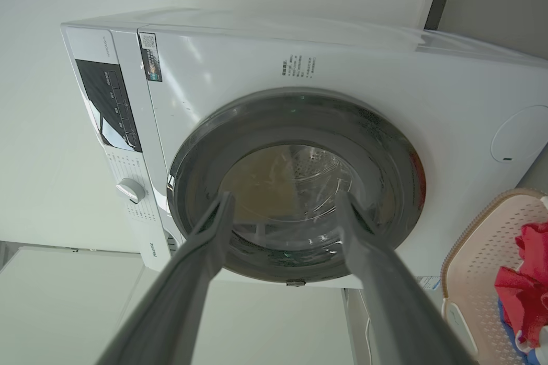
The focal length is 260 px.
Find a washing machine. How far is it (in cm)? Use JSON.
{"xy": [281, 108], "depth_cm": 36.6}
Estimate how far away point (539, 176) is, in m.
0.485
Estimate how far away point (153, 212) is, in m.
0.575
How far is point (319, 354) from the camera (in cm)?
126.2
